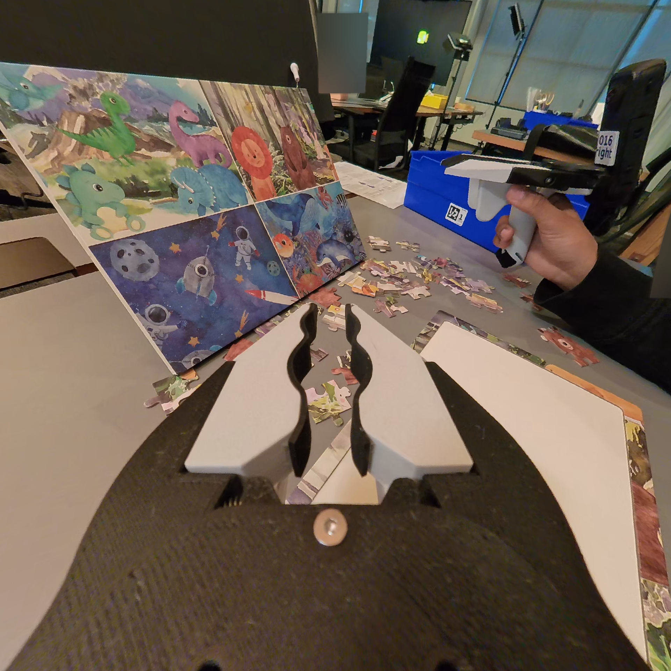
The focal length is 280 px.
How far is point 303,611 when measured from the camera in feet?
0.135

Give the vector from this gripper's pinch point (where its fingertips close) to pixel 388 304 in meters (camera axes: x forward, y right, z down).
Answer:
(0.196, 0.066, -0.023)

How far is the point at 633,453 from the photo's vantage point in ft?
0.791

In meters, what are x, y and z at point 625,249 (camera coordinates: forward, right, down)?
(2.138, 2.202, -0.652)

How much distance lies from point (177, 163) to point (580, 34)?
23.543 ft

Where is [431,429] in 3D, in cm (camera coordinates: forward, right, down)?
(7.2, 2.5, 2.4)

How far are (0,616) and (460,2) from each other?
623.1 centimetres

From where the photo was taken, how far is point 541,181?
28.5 centimetres

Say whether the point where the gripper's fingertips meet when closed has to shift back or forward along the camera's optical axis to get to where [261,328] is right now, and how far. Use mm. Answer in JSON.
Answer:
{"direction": "forward", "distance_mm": 133}

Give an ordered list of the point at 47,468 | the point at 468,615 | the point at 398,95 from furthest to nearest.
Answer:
the point at 398,95 → the point at 47,468 → the point at 468,615

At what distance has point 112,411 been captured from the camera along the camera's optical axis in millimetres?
205

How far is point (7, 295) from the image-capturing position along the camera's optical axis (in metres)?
0.283

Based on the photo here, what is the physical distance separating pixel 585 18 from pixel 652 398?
7092 millimetres

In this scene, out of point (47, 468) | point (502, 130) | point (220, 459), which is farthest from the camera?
point (502, 130)

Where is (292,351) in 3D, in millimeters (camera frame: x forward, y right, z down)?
(100, -15, 6)

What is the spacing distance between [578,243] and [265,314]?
34.8 centimetres

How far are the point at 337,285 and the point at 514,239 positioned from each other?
0.228m

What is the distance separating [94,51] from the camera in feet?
0.696

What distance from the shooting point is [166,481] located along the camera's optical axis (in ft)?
0.199

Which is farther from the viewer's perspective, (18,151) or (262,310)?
(262,310)

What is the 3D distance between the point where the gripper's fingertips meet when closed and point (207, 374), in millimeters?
148

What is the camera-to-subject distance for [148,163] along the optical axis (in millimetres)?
223

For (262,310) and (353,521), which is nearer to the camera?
(353,521)

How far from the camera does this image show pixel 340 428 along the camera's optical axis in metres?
0.221

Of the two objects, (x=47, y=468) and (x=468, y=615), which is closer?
(x=468, y=615)

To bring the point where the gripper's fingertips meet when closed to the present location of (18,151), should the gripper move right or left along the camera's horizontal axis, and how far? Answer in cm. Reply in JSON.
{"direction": "left", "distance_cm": 19.8}

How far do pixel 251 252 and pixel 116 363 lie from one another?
15.3 centimetres
